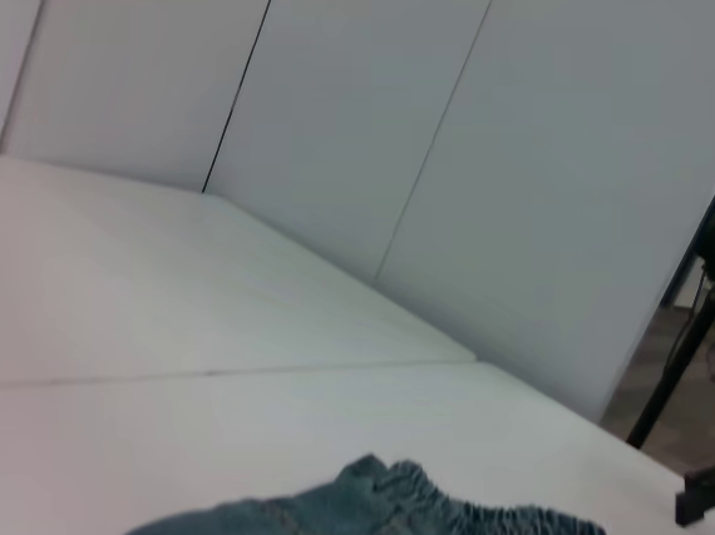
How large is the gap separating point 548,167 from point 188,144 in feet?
1.912

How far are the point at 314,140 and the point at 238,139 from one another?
15.0cm

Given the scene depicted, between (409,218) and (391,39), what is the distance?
0.269m

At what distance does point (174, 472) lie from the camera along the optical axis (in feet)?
1.518

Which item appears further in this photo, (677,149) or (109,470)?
(677,149)

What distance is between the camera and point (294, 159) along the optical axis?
1228 millimetres

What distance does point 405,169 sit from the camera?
1119mm

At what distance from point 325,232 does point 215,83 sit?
11.76 inches

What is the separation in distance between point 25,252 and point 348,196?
54.7cm

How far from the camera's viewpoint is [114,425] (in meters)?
0.488

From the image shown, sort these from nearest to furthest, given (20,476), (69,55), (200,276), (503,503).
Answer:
(20,476) < (503,503) < (200,276) < (69,55)

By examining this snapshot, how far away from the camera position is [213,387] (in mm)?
598

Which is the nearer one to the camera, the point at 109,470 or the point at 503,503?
the point at 109,470

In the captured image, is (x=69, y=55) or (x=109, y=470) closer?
(x=109, y=470)

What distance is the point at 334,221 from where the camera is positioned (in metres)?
1.187

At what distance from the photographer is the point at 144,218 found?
1.009 m

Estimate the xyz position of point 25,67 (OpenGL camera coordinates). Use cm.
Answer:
(-42.9, 26.0, -100.3)

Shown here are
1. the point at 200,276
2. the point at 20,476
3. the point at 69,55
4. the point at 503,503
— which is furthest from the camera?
the point at 69,55

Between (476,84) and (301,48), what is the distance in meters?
0.309

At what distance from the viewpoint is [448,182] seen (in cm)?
107.9

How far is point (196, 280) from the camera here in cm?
84.0

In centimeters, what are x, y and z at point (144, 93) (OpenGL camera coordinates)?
(-31.6, 26.0, -114.7)

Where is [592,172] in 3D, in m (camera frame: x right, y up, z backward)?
(0.297, 0.121, -0.968)
